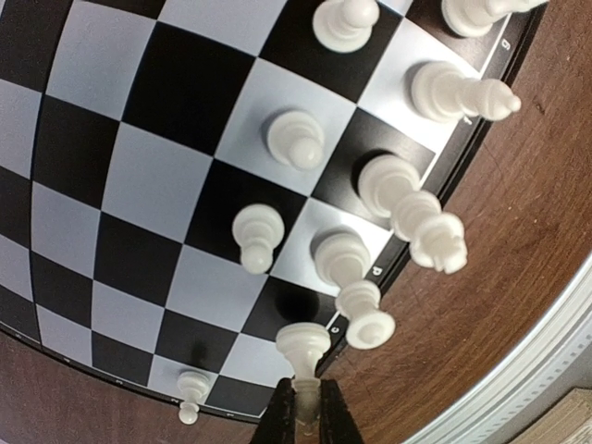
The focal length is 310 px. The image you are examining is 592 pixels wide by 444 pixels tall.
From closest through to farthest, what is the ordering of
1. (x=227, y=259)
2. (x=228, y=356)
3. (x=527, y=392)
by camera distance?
(x=227, y=259), (x=228, y=356), (x=527, y=392)

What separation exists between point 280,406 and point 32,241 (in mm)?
112

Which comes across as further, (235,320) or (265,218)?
(235,320)

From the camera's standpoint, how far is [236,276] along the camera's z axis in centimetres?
10.7

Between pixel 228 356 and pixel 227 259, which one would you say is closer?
pixel 227 259

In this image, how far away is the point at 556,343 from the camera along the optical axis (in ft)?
0.629

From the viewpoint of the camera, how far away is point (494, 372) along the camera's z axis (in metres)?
0.193

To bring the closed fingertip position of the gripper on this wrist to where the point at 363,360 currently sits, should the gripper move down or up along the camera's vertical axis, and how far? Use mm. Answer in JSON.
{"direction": "down", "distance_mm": 19}

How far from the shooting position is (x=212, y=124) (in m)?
0.083

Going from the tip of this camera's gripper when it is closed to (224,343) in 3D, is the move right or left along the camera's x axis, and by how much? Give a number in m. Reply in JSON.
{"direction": "left", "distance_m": 0.035}

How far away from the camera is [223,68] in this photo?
76mm

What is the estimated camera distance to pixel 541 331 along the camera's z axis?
0.179 meters

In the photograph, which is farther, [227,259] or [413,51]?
[227,259]

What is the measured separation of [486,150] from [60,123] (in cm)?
15.8

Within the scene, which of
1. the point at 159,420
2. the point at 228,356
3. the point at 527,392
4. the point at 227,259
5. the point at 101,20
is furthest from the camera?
the point at 527,392

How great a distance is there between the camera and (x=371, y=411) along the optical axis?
19.1cm

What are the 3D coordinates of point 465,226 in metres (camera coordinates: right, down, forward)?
(0.073, -0.002, 0.128)

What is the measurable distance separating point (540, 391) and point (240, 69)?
1.200 ft

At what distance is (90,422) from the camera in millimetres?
180

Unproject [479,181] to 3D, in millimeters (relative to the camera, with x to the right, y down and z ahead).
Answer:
(75, -21, 118)

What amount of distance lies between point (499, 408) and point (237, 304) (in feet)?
0.899

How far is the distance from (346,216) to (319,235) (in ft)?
0.035

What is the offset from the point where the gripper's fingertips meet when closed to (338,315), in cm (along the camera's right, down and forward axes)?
(1.2, -1.9, 2.7)

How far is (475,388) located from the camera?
0.654 ft

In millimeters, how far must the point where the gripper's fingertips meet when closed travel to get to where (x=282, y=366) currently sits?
41

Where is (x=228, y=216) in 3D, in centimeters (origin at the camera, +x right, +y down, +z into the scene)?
(-2.4, -0.4, 9.6)
